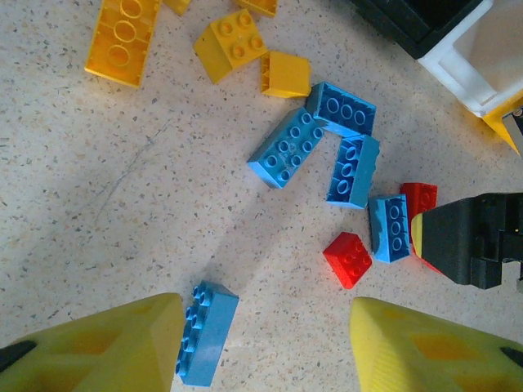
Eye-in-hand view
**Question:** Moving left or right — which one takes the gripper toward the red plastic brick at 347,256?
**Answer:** Right

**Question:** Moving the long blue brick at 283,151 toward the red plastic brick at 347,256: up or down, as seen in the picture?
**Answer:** Down

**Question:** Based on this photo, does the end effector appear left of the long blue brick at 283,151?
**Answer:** Yep

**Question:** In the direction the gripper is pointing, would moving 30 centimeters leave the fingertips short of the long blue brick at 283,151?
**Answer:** Nope

